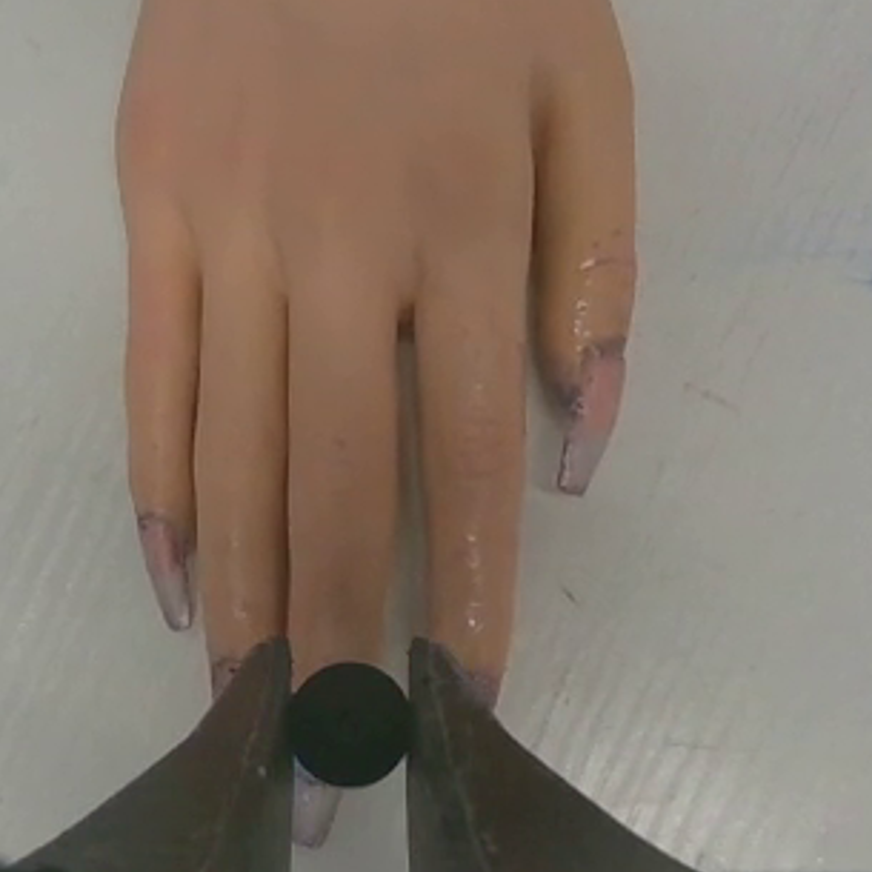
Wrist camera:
Operator: Could you tell me the width of the round black cap?
Robot: 0.5 inches wide.
Operator: How far is the round black cap from where the picture was taken?
Robot: 5.1 inches, roughly.
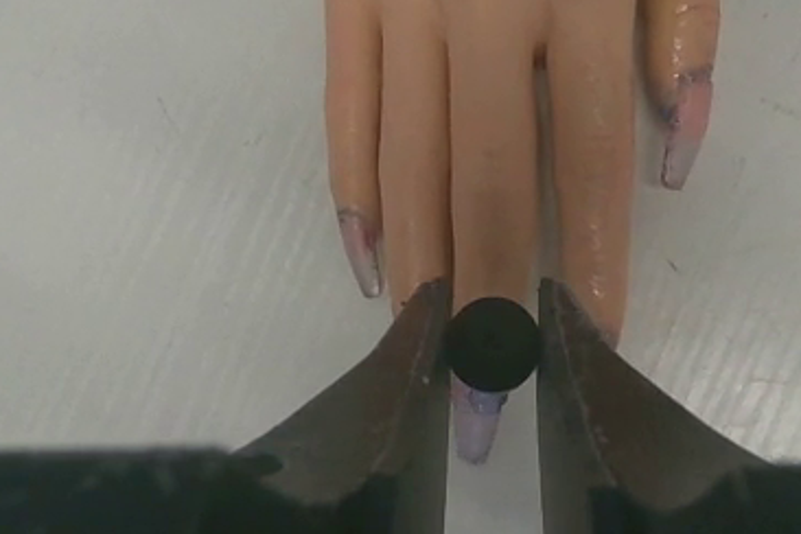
Operator: Could you tell me the width of the small round black cap?
Robot: 0.6 inches wide.
Operator: How far is the small round black cap from where the picture was taken?
Robot: 5.1 inches, roughly.
